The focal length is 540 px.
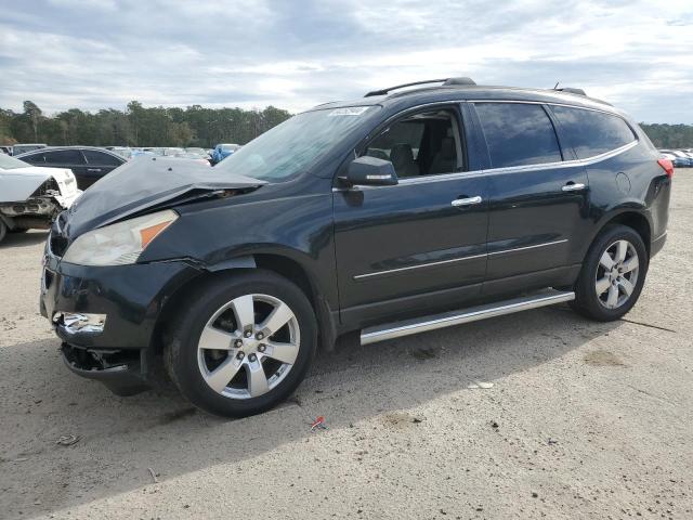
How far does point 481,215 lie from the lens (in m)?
3.61

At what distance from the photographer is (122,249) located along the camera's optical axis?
8.80ft

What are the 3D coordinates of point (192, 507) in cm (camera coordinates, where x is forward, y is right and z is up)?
(228, -66, -105)

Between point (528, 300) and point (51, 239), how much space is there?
322 cm

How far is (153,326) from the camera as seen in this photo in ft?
8.88

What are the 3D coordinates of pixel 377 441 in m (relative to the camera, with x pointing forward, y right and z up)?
(2.75, 0.16, -0.93)

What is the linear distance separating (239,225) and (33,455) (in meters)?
1.52

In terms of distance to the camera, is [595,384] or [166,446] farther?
[595,384]

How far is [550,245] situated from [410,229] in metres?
1.29

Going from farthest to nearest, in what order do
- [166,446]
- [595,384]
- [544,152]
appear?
1. [544,152]
2. [595,384]
3. [166,446]

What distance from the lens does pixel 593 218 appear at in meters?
4.14

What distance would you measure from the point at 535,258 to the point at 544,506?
2.06 meters

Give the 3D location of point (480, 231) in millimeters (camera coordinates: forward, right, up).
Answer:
(3629, 907, 195)

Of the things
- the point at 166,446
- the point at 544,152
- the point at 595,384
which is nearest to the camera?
the point at 166,446

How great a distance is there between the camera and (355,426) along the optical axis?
114 inches

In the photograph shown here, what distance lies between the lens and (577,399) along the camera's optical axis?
320cm

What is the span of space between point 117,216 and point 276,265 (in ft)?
2.94

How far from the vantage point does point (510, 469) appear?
8.29ft

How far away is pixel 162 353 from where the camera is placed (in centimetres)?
291

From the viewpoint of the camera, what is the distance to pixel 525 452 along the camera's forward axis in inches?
105

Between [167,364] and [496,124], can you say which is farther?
[496,124]

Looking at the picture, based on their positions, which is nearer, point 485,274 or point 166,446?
point 166,446

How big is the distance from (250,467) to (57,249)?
1.60 m
